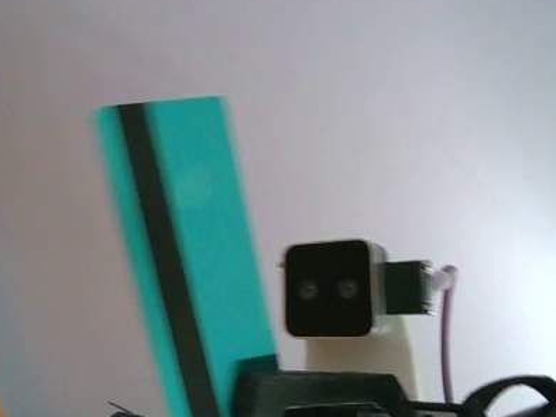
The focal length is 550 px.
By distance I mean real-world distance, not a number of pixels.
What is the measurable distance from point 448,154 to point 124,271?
42.3 cm

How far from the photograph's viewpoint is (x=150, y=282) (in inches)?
4.68

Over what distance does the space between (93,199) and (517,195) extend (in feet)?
1.695

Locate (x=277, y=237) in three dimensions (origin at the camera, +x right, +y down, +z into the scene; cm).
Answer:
(-0.2, 3.7, 68.5)

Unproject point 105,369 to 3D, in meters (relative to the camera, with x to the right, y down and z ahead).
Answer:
(-0.229, 0.214, 0.708)

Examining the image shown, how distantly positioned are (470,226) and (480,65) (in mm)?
186

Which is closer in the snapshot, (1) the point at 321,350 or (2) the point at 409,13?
(1) the point at 321,350

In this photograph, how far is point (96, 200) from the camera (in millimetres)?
696

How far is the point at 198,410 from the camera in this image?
12.6 cm

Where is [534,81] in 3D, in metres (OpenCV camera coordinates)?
(0.292, -0.145, 0.657)

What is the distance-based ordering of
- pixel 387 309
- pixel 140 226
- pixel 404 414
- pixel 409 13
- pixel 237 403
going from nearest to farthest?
pixel 140 226 < pixel 237 403 < pixel 404 414 < pixel 387 309 < pixel 409 13

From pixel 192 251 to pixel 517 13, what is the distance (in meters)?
0.641

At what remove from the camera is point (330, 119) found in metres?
0.674

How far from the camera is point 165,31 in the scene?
2.231 feet

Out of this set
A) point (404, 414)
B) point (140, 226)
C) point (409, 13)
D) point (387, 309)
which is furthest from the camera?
point (409, 13)

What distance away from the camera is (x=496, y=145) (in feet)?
2.177

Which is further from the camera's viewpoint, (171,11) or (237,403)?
(171,11)

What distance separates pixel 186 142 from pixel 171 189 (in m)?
0.013

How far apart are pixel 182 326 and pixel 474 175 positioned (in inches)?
23.67

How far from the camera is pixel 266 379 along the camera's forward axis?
14.3 cm

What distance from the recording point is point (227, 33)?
676 mm

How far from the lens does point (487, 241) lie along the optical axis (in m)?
0.670

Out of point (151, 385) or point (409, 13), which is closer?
point (409, 13)
